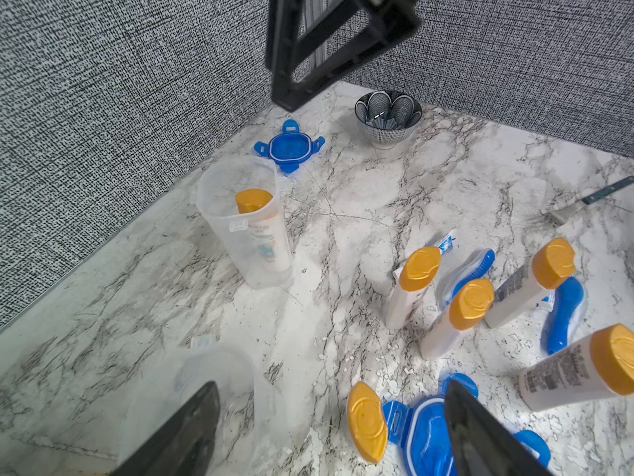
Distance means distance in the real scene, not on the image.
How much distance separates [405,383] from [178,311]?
0.269 meters

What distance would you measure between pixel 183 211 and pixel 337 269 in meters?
0.249

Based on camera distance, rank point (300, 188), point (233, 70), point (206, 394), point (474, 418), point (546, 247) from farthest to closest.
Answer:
point (233, 70) → point (300, 188) → point (546, 247) → point (206, 394) → point (474, 418)

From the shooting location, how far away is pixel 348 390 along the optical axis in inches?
10.57

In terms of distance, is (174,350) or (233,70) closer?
(174,350)

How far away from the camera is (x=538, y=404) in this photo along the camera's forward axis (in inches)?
9.38

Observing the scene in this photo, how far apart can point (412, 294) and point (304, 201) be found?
0.764 ft

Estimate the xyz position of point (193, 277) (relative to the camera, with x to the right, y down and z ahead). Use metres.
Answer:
(-0.158, 0.048, 0.348)

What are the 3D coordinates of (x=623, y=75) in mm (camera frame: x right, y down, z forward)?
(517, -258, 434)

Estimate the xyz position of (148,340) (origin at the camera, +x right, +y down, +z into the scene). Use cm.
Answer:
(-19.0, 10.9, 30.6)

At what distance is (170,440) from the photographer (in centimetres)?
7.2

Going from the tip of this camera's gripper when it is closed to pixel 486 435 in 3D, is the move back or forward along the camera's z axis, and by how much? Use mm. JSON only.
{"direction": "back", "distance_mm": 31}

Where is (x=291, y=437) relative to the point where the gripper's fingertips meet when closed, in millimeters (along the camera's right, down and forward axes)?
(-27, 124, 155)

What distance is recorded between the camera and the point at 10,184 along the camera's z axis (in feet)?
1.065

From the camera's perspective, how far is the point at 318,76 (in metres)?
0.136

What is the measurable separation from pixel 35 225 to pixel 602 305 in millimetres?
708

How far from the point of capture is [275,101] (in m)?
0.146

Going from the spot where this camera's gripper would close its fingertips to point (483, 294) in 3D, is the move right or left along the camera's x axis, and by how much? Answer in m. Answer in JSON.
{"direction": "right", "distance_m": 0.123}

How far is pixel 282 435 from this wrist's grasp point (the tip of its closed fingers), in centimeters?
20.1

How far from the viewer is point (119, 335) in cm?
31.0

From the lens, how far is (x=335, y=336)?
29.8 cm

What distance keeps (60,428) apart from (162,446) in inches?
12.13

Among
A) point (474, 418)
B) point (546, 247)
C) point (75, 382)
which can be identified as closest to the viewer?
point (474, 418)

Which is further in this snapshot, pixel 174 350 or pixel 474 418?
pixel 174 350

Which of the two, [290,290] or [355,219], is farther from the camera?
[355,219]

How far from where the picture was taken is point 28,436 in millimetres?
260

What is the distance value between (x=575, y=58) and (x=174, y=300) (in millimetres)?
736
